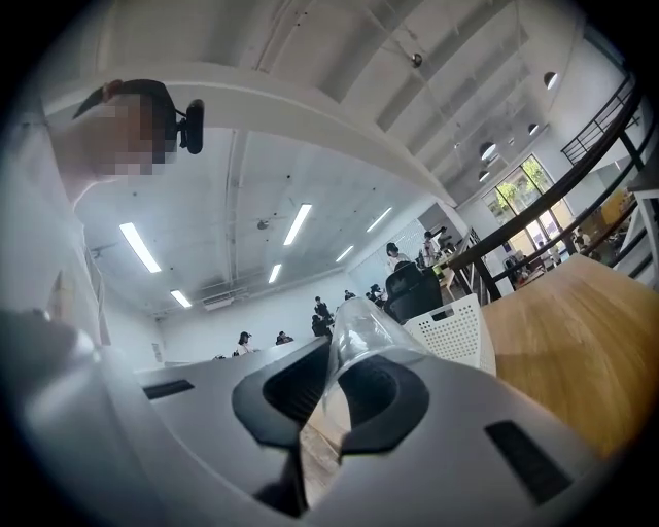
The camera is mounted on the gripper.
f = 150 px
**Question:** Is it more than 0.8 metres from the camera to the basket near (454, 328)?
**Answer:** No

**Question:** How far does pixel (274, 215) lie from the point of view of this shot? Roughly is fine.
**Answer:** Approx. 3.5 metres

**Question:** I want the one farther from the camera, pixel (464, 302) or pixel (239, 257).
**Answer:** Pixel (239, 257)

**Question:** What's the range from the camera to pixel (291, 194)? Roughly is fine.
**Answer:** Approx. 3.2 metres

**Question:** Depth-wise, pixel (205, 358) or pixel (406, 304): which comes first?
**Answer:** Pixel (406, 304)

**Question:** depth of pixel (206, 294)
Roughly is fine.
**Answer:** Approx. 4.1 metres

